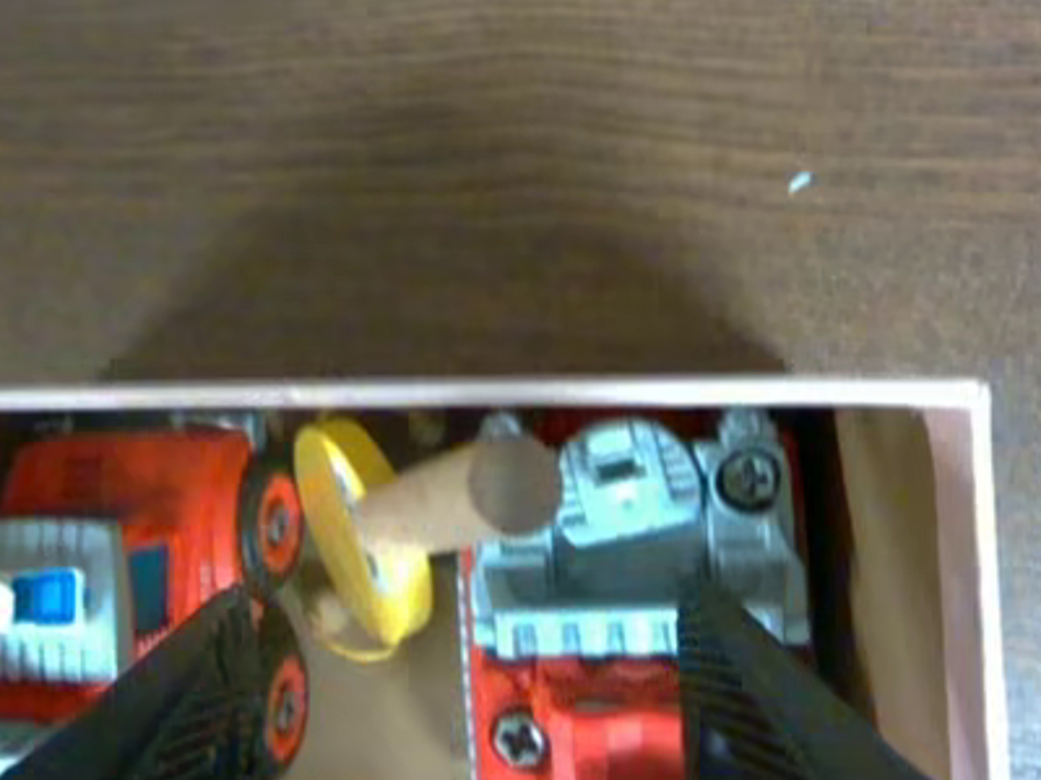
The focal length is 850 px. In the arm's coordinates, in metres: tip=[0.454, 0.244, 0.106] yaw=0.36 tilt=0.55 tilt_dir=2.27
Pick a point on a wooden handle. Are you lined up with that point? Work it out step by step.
Wooden handle: pixel (477, 495)
Going straight down, the gripper lands at: (503, 552)
Gap right in the image ≈ 0.000 m
Gap up in the image ≈ 0.013 m
Image right, in the arm's axes = (cos(yaw), sin(yaw)) = (cos(0.36), sin(0.36)) = (0.936, 0.352)
Image up, in the arm's axes = (-sin(yaw), cos(yaw)) = (-0.352, 0.936)
Move = gap right * image right + gap up * image up = 0.000 * (0.936, 0.352) + 0.013 * (-0.352, 0.936) = (-0.005, 0.012) m
Goal = tip + move = (0.454, 0.244) + (-0.005, 0.012) = (0.449, 0.256) m
Length of the move = sqrt((-0.005)^2 + 0.012^2) = 0.013 m
Lined up (within 0.02 m)? 0.013 < 0.02, so yes
